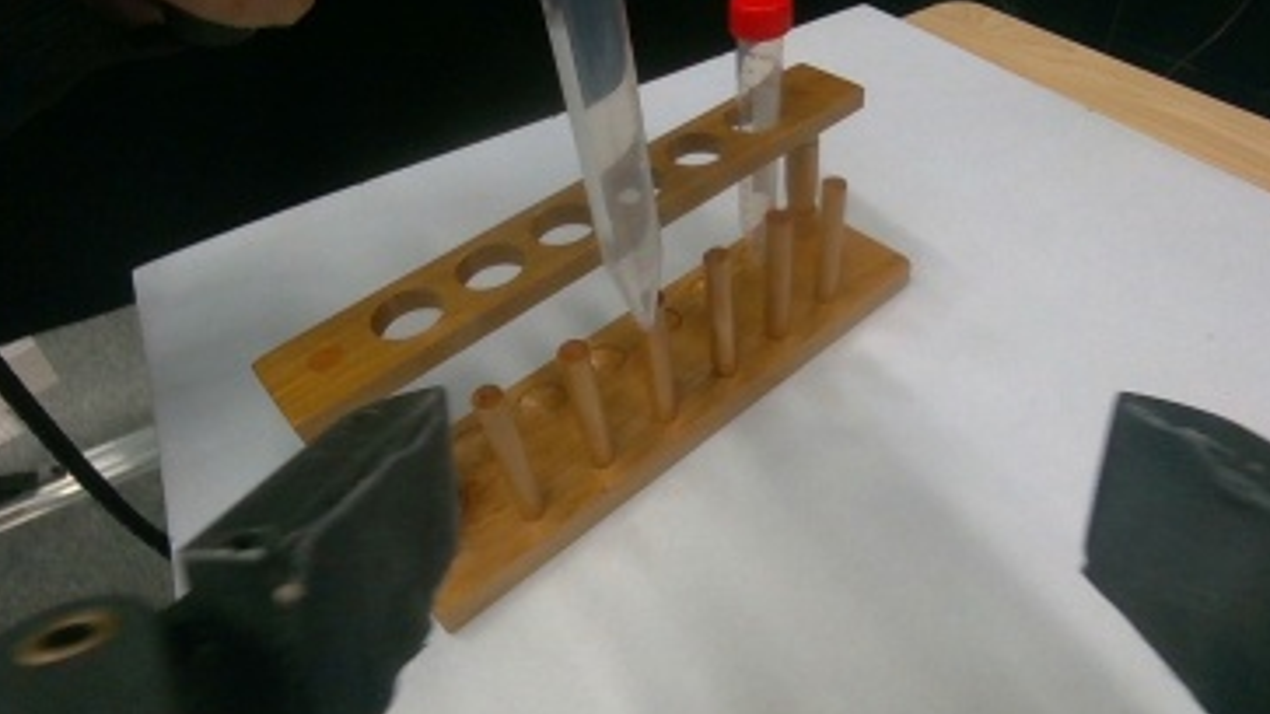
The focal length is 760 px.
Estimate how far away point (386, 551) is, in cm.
7.2
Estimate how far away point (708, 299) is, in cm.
26.8
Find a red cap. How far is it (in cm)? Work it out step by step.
Position in the image: (760, 5)
Edges: (729, 12), (792, 12)
Size in pixels = 792 - 729 = 63 px
True size: about 2.1 cm
Distance from the camera = focal length * true size / size in pixels = 760 * 2.1 / 63 = 25.3 cm
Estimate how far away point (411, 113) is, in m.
1.011
